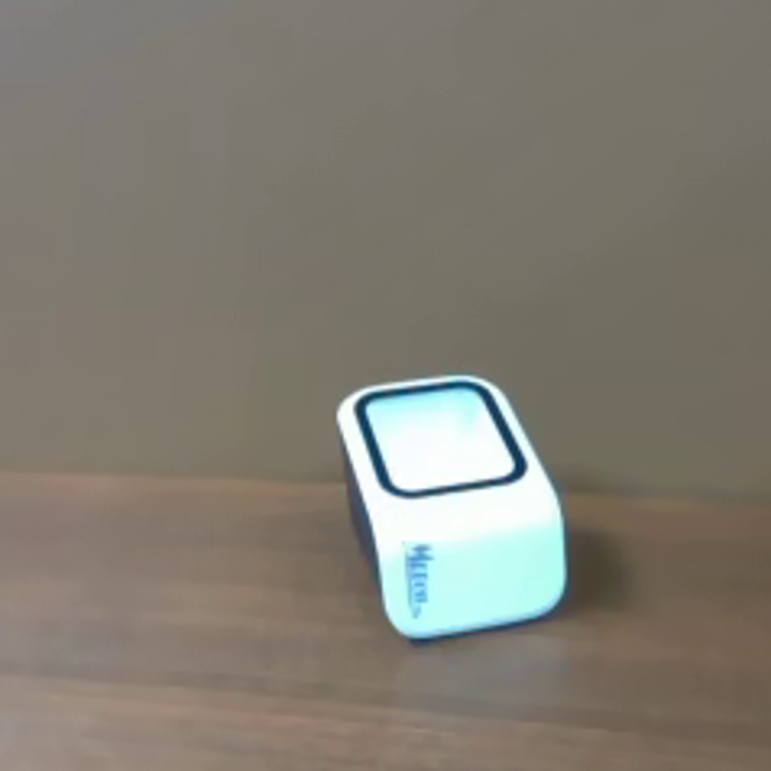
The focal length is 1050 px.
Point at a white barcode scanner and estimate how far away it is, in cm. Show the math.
Position in the image: (455, 500)
Endpoints: (356, 520), (550, 486)
Size in the image = √((550 - 356)² + (520 - 486)²) = 197 px
Physical size ≈ 9.3 cm
Distance from the camera = focal length · physical size / size in the image = 1050 · 9.3 / 197 = 49.6 cm
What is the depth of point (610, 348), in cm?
59.1
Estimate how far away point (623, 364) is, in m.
0.594
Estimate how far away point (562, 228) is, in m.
0.567
